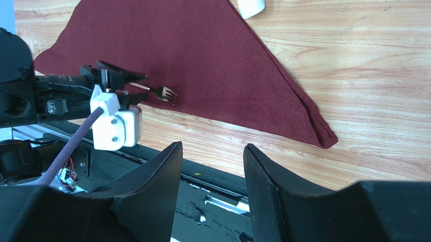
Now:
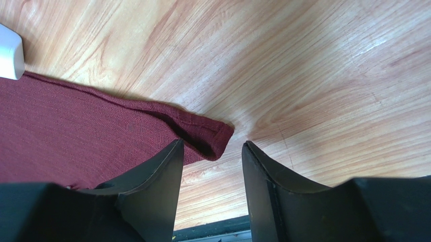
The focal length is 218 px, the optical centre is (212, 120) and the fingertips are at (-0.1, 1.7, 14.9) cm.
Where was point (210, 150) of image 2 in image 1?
[322, 142]
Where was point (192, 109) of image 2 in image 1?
[324, 116]
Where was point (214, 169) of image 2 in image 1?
[299, 153]
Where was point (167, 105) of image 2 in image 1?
[314, 103]
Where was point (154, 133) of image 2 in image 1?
[291, 110]
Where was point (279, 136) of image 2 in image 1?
[357, 162]
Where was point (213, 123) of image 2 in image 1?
[331, 131]
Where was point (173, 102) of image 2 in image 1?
[317, 104]
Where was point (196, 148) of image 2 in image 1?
[317, 136]
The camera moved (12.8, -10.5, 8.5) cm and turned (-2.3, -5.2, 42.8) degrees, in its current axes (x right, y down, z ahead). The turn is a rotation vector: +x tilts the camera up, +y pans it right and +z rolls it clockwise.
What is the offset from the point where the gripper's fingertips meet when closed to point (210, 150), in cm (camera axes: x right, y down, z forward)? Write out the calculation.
Same point in image 1: (322, 142)
Lens distortion: small
With the camera's turn undone = (322, 142) rotated by (2.3, 5.2, -42.8) degrees = (328, 43)
Disparity in x = 328 − 210 = 118 px
Pixels from centre = 328 − 212 = 116 px
Depth = (focal length × move right − pixels from centre × move ahead) / disparity = (218 × 12.8 − 116 × 8.5) / 118 = (2790.4 − 986) / 118 = 1804.4 / 118 = 15.3 cm
Right of the camera = (x − centre x) × depth / focal length = (210 − 212) × 15.3 / 218 = -0.1 cm
Down from the camera = (y − centre y) × depth / focal length = (150 − 120) × 15.3 / 218 = 2.1 cm
Offset = (right, down, depth) − fingertips = (-0.1, 2.1, 15.3) − (-0.1, 1.7, 14.9) = (0.0, 0.4, 0.4) cm
Would closing now pinch that exact spot? yes
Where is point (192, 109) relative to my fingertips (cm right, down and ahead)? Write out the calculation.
Same point in image 1: (324, 116)
Lens distortion: small
With the camera's turn undone = (324, 116) rotated by (2.3, 5.2, -42.8) degrees = (311, 21)
Disparity in x = 311 − 192 = 119 px
Pixels from centre = 311 − 212 = 99 px
Depth = (focal length × move right − pixels from centre × move ahead) / disparity = (218 × 12.8 − 99 × 8.5) / 119 = (2790.4 − 841.5) / 119 = 1948.9 / 119 = 16.4 cm
Right of the camera = (x − centre x) × depth / focal length = (192 − 212) × 16.4 / 218 = -1.5 cm
Down from the camera = (y − centre y) × depth / focal length = (109 − 120) × 16.4 / 218 = -0.8 cm
Offset = (right, down, depth) − fingertips = (-1.5, -0.8, 16.4) − (-0.1, 1.7, 14.9) = (-1.4, -2.5, 1.5) cm
Would closing now pinch that exact spot? no
